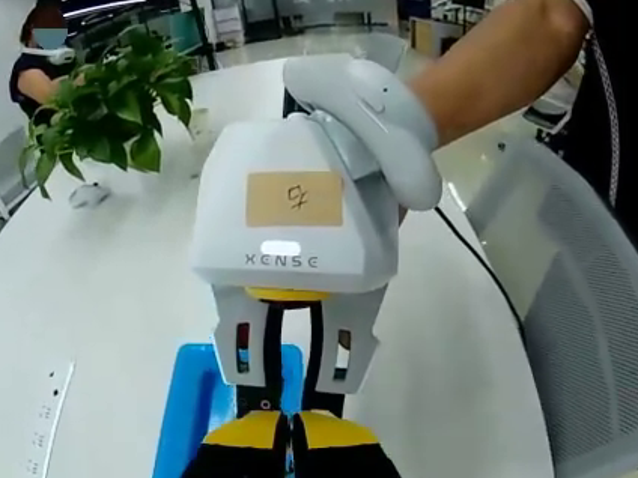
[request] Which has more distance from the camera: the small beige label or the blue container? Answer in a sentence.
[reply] The blue container is more distant.
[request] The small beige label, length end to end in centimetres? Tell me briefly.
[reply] close to 2.5cm
